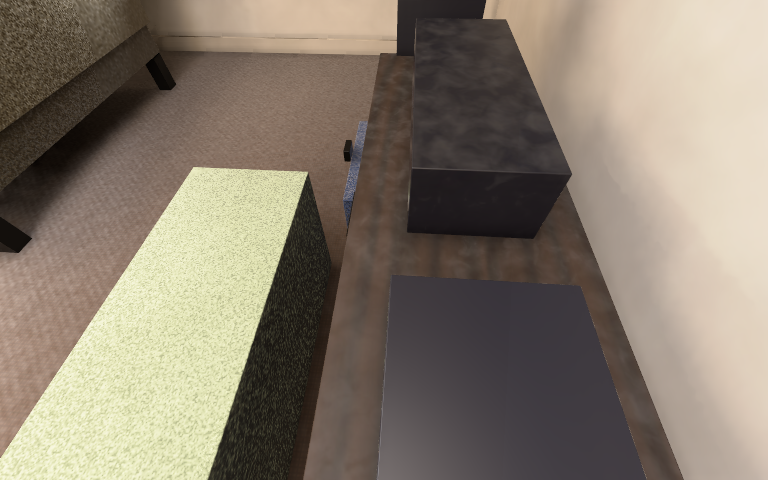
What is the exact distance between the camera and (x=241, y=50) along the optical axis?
2.180 m

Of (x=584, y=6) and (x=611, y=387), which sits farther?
(x=584, y=6)

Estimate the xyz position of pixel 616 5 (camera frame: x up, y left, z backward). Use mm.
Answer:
(588, -583, -795)

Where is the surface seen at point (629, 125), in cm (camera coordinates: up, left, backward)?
(26.2, -56.3, -72.6)

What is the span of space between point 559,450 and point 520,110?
1.496 feet

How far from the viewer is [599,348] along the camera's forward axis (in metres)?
0.336

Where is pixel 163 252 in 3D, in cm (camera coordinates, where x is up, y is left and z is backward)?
(-2.6, 45.3, -65.1)

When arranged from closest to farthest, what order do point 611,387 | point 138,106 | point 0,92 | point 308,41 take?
point 611,387 → point 0,92 → point 138,106 → point 308,41

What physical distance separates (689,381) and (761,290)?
0.658 ft

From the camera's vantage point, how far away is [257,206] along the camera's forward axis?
72.7cm

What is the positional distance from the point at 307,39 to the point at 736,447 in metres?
2.522

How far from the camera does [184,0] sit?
1.991m

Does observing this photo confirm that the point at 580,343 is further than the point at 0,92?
No

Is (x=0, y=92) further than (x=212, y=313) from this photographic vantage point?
Yes

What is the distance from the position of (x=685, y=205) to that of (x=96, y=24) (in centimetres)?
218.6

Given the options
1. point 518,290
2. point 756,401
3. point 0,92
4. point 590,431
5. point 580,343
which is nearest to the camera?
point 590,431

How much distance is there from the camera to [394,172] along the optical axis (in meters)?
0.628

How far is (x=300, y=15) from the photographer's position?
201.0 cm

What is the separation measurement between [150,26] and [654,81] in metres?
2.809

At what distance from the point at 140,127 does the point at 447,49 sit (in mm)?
1740

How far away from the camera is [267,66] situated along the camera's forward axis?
6.754 ft

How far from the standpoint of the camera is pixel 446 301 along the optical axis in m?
0.370

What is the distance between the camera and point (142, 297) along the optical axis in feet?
1.933
